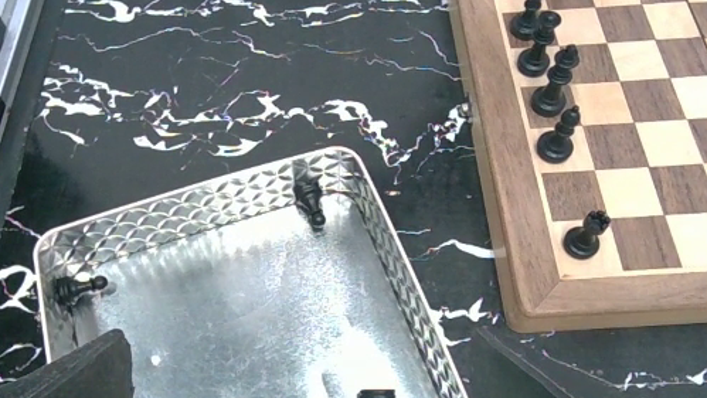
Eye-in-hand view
Q1. Suppose two grippers wait at opposite side edges of the image. Which one, left or right, has the longer reach to the board seen at (686, 291)?
A1. left

Q2. Which direction, right or left, would a camera pan that heads away from the board seen at (686, 291)?
A2. left

